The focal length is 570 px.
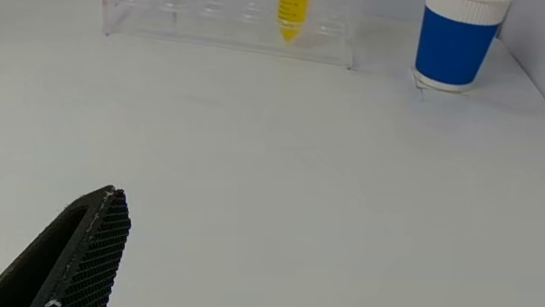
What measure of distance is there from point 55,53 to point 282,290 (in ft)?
1.052

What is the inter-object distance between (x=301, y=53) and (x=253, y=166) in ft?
0.659

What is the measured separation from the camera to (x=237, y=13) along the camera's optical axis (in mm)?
549

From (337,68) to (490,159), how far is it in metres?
0.177

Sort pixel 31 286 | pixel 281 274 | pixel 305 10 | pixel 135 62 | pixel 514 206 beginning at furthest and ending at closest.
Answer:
pixel 305 10, pixel 135 62, pixel 514 206, pixel 281 274, pixel 31 286

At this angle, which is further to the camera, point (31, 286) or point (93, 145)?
point (93, 145)

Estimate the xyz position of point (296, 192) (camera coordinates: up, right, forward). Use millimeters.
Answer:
(-26, 16, 362)

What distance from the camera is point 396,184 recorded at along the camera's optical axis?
0.387m

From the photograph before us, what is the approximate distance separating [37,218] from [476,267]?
0.817 ft

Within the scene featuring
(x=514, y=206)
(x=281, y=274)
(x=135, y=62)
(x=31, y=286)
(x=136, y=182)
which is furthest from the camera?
(x=135, y=62)

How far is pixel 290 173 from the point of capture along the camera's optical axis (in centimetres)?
38.2

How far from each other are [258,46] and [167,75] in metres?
0.105

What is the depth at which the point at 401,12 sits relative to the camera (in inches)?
27.68

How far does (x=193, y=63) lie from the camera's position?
515 mm

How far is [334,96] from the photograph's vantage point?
493 mm

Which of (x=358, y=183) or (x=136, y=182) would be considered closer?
(x=136, y=182)

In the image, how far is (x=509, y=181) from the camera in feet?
1.343

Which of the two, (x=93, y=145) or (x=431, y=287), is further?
(x=93, y=145)

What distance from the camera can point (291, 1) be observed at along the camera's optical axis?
1.743 ft

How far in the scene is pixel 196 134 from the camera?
409 millimetres

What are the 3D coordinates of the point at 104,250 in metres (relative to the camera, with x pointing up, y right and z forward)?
(-0.019, -0.034, 0.113)

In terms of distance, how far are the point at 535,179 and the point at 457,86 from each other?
14.1cm

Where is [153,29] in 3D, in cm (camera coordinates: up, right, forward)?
(11.4, -11.1, 55.4)
